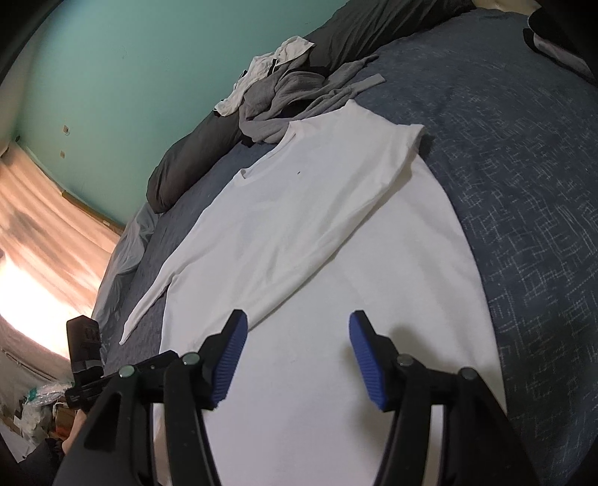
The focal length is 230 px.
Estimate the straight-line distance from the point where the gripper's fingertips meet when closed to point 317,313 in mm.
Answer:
73

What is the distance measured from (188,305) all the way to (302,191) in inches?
10.73

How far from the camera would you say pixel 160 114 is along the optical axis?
96.8 cm

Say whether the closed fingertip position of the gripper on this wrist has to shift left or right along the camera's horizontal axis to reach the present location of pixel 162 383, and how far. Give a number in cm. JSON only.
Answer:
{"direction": "left", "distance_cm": 5.3}

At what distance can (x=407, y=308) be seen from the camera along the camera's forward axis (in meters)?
0.147

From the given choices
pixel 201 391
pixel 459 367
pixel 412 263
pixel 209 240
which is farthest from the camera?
pixel 209 240

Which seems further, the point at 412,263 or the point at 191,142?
the point at 191,142

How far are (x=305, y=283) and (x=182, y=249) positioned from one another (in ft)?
1.382

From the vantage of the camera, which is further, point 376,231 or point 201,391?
point 376,231

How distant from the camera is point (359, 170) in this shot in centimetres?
25.2

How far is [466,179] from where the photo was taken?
158 mm

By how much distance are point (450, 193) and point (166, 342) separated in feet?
1.586

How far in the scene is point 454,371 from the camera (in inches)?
4.03

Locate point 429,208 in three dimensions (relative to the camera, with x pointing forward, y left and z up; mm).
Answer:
(171, -112, 41)

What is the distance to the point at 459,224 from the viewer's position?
0.480ft

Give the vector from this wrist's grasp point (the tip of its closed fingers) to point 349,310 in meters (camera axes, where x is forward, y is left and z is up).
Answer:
(0.051, -0.040, -0.007)

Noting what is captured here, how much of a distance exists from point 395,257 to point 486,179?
0.113 metres

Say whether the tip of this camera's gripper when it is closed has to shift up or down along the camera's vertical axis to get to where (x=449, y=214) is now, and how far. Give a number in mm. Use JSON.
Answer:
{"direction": "up", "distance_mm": 71}

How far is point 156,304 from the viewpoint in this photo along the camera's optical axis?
50.5 centimetres

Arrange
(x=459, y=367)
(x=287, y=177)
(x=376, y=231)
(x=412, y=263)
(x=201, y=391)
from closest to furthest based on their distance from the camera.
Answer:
(x=201, y=391)
(x=459, y=367)
(x=412, y=263)
(x=376, y=231)
(x=287, y=177)

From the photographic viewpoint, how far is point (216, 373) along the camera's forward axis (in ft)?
0.242

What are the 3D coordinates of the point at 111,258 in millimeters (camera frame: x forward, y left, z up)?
(1281, 1371, -17)

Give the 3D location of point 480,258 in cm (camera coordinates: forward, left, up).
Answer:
(12.9, -13.2, -0.1)

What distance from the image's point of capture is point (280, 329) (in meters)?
0.217

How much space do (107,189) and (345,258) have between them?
2.028 m

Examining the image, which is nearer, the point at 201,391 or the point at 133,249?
the point at 201,391

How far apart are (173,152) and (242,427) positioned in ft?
4.028
